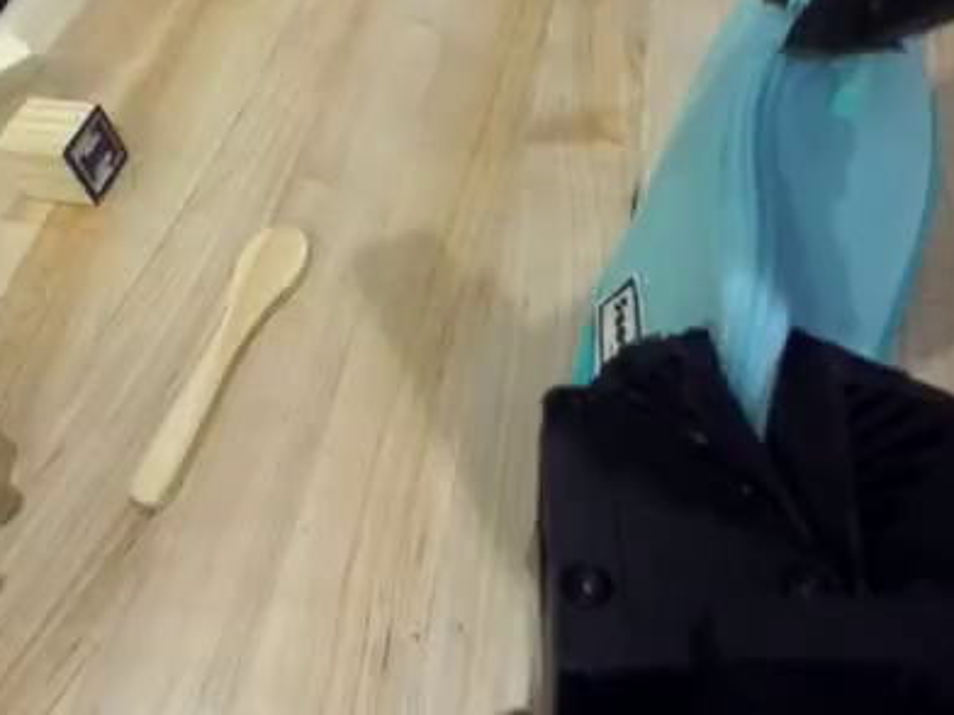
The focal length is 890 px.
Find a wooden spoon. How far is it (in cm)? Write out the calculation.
Pixel: (271, 263)
Opposite edges: (132, 497), (291, 229)
Size in the image = √((291 - 132)² + (497 - 229)²) = 312 px
Real size ≈ 10.9 cm
Distance = focal length · real size / size in the image = 890 · 10.9 / 312 = 31.1 cm
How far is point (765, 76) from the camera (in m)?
0.20
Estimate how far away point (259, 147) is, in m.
0.36
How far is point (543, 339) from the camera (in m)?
0.30
